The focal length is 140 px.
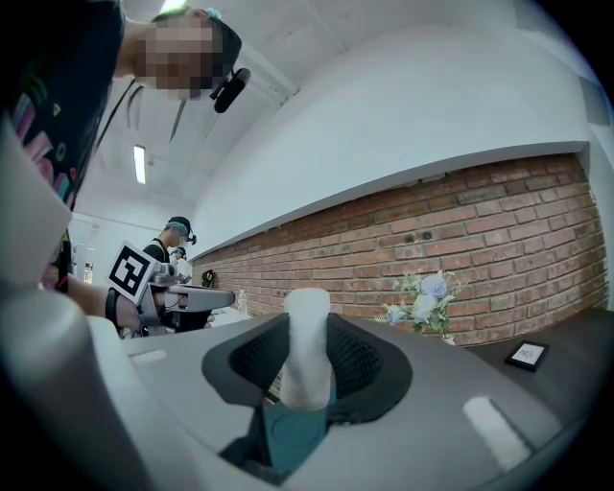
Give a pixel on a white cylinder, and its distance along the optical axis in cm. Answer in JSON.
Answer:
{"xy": [307, 360], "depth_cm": 9.7}

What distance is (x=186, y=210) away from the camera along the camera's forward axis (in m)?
3.233

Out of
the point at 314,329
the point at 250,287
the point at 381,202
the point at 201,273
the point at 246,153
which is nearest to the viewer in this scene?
the point at 314,329

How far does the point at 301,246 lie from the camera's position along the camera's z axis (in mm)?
834

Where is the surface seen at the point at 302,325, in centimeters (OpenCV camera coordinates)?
(-0.5, 6.5, 10.4)

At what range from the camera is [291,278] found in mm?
845

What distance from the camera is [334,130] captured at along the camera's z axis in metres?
0.640

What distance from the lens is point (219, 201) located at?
5.473 feet

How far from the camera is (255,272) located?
43.18 inches

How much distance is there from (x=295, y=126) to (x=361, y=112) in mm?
528

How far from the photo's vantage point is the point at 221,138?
1.737 metres

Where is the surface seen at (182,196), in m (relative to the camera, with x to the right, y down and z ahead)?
(-3.352, -1.226, 3.038)

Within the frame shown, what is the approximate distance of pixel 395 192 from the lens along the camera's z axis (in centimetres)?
54.7

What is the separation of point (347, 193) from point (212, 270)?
195.0 cm

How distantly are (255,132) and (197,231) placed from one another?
2168mm

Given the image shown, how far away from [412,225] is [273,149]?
106.6cm

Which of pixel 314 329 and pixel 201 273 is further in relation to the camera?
pixel 201 273

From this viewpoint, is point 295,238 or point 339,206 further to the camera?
point 295,238
